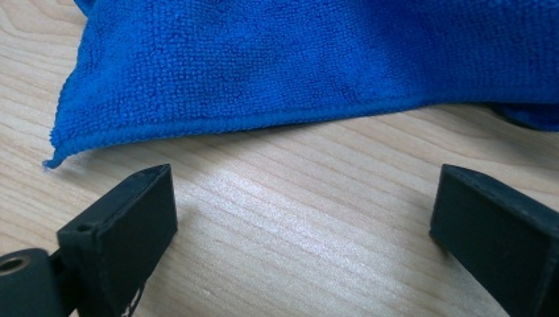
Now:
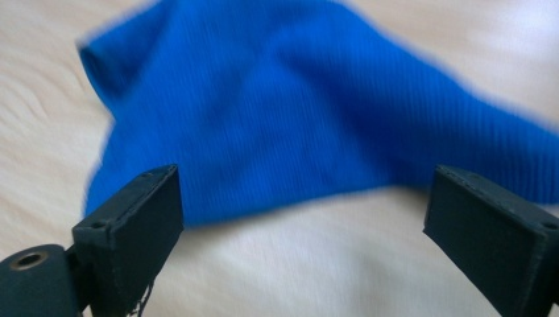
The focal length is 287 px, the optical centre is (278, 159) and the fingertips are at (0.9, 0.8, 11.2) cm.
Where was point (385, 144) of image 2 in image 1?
[419, 53]
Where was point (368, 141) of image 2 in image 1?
[397, 51]
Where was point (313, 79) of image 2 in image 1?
out of view
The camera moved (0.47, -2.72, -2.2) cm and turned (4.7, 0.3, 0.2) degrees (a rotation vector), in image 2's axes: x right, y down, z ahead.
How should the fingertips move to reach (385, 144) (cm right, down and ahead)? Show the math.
Same point in image 1: (419, 53)
Lens distortion: small
Without the rotation = (419, 53) rotated by (-4.7, -0.3, -0.2) degrees = (413, 79)
Parallax in y = 79 - 144 = -65 px
Pixels from centre = 79 - 159 = -80 px
Depth = (focal length * move down - pixels from centre * move ahead) / parallax = (287 * (-2.72) - (-80) * (-2.2)) / (-65) = (-780.64 - 176) / (-65) = -956.64 / (-65) = 14.7 cm
Right of the camera = (x - centre x) * depth / focal length = (385 - 278) * 14.7 / 287 = 5.5 cm
Down from the camera = (y - centre y) * depth / focal length = (144 - 159) * 14.7 / 287 = -0.8 cm
From the fingertips = (right, down, depth) - fingertips = (5.5, -0.8, 14.7) - (0.9, 0.8, 11.2) = (4.6, -1.6, 3.5) cm
Would the fingertips close on that exact spot? no
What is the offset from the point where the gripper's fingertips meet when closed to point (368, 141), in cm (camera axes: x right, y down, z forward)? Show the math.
Same point in image 1: (397, 51)
Lens distortion: small
Without the rotation = (397, 51) rotated by (-4.7, -0.3, -0.2) degrees = (392, 77)
Parallax in y = 77 - 141 = -64 px
Pixels from centre = 77 - 159 = -82 px
Depth = (focal length * move down - pixels from centre * move ahead) / parallax = (287 * (-2.72) - (-82) * (-2.2)) / (-64) = (-780.64 - 180.4) / (-64) = -961.04 / (-64) = 15.0 cm
Right of the camera = (x - centre x) * depth / focal length = (368 - 278) * 15.0 / 287 = 4.7 cm
Down from the camera = (y - centre y) * depth / focal length = (141 - 159) * 15.0 / 287 = -0.9 cm
From the fingertips = (right, down, depth) - fingertips = (4.7, -0.9, 15.0) - (0.9, 0.8, 11.2) = (3.8, -1.7, 3.8) cm
Would the fingertips close on that exact spot? no
